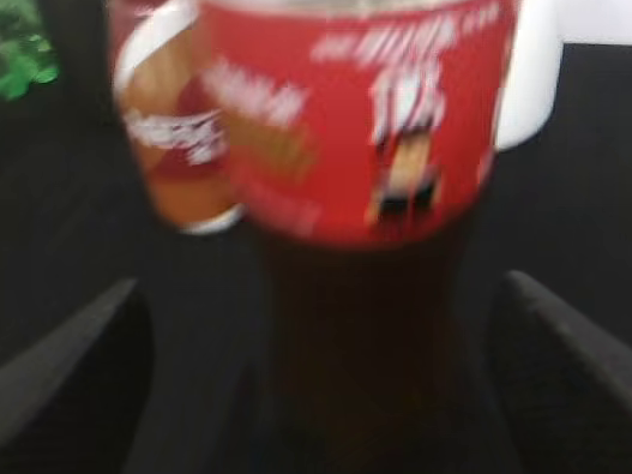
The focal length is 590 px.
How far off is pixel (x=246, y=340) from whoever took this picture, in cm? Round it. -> 26
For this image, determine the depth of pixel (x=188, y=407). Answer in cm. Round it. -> 24
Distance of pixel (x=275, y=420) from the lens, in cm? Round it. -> 24
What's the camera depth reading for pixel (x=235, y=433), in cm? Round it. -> 23
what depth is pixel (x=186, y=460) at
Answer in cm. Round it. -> 23
